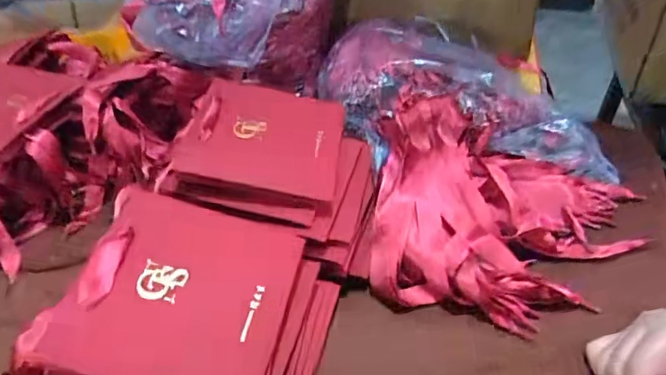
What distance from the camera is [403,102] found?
54.1cm

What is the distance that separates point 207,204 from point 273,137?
0.295 ft

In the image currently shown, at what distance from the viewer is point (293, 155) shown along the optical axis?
449 millimetres

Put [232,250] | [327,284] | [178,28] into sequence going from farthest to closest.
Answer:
1. [178,28]
2. [327,284]
3. [232,250]

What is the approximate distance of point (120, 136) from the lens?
1.800 feet

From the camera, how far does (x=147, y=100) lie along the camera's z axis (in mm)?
596

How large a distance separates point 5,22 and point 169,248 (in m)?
2.206

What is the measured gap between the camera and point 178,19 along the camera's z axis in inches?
24.15

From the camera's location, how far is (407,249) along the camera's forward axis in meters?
0.434

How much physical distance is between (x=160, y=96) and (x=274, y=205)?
277 millimetres

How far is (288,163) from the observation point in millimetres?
444

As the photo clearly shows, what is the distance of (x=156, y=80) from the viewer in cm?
57.4

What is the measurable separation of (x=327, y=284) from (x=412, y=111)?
0.219 meters

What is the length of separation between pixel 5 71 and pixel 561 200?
658 mm

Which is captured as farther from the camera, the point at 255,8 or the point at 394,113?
the point at 255,8

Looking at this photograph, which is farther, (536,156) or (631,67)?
(631,67)

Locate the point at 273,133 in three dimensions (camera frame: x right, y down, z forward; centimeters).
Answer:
(-5.7, -5.2, 45.8)

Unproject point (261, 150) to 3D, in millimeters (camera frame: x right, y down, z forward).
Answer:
(-66, -35, 441)

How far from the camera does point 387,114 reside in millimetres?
543

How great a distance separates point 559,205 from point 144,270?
37.2 cm

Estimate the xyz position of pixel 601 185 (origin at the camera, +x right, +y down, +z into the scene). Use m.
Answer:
(0.273, -0.002, 0.480)

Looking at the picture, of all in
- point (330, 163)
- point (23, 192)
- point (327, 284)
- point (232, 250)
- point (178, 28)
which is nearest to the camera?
point (232, 250)
